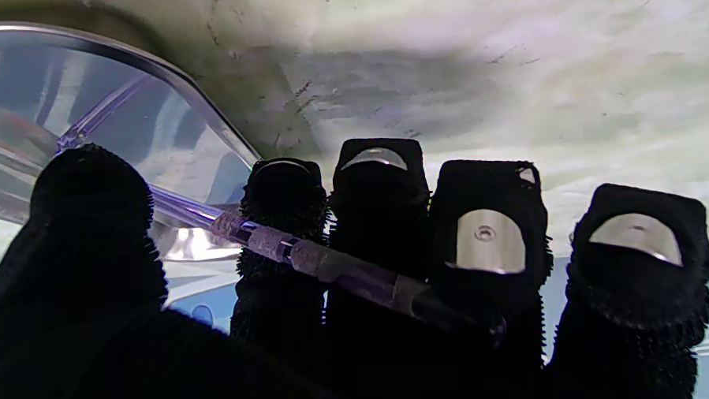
- true distance point <525, 82> to point <366, 57>: 4.7 cm.
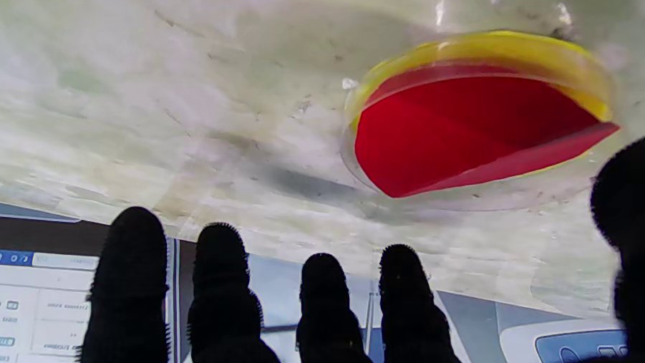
- true distance the culture dish located at <475, 117> to point <468, 323>: 38.8 cm.
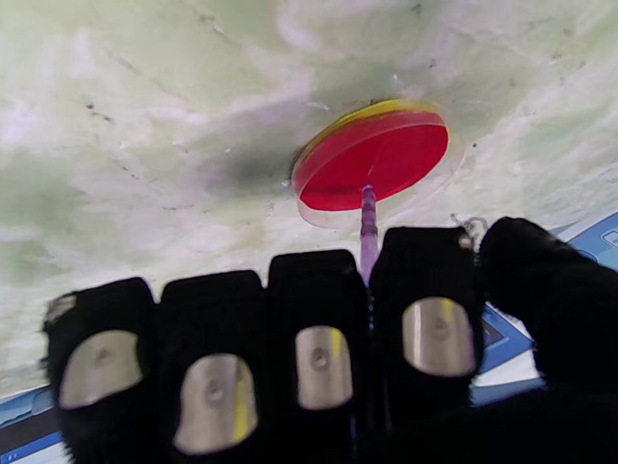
- true distance the red filter paper located at <378, 162> to point <120, 112>: 10.7 cm.
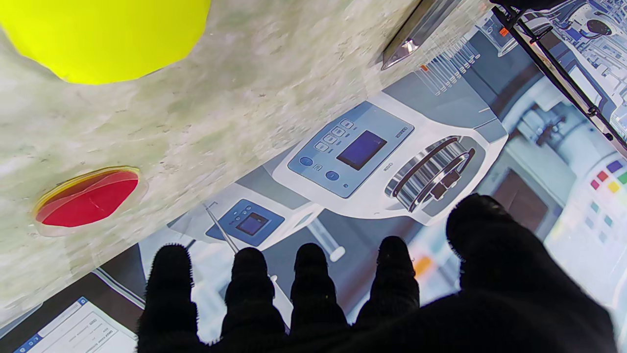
- true distance the red disc located at <88, 198> to point <264, 87>: 18.7 cm.
